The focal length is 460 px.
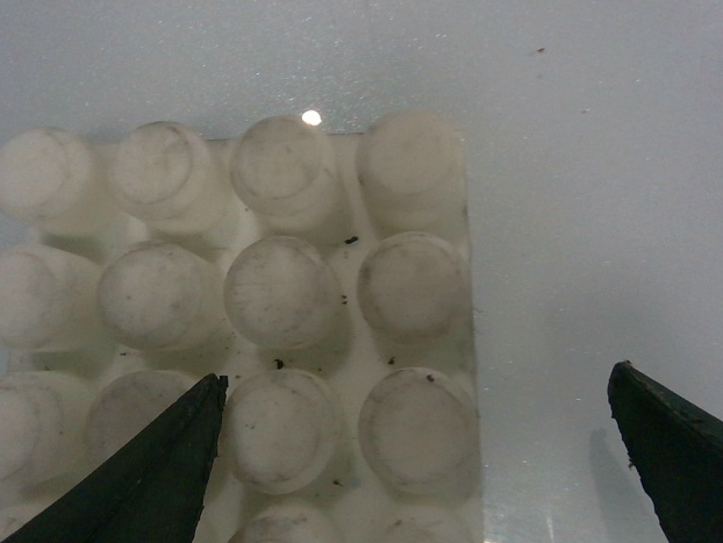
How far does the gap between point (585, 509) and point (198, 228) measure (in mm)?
127

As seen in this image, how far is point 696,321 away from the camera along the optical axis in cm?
13.0

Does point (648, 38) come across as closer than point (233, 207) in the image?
No

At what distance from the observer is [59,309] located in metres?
0.111

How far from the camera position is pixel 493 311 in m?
0.133

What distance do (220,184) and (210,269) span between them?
0.072 feet

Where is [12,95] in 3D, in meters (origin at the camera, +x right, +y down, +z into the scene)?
(-0.120, -0.060, 0.157)

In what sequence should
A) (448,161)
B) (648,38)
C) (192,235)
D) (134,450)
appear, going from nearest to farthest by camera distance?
(134,450), (448,161), (192,235), (648,38)

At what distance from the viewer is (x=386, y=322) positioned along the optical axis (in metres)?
0.099

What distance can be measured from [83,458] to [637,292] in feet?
0.508

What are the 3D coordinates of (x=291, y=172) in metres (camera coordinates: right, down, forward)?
(-0.016, -0.023, 0.106)

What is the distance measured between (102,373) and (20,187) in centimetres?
5.1

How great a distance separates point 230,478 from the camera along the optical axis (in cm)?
10.9

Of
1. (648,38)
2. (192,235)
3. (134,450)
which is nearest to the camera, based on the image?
(134,450)

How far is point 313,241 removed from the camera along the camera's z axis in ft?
0.397

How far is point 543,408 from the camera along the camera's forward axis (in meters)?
0.127

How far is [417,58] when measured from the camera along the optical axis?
0.495 feet

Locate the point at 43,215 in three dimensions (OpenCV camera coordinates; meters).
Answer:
(-0.080, -0.014, 0.115)

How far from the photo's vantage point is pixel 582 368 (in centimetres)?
12.9

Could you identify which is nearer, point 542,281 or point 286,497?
point 286,497

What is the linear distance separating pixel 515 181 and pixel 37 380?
0.140 meters

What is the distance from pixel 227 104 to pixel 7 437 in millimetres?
111

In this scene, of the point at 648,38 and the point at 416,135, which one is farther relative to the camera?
the point at 648,38
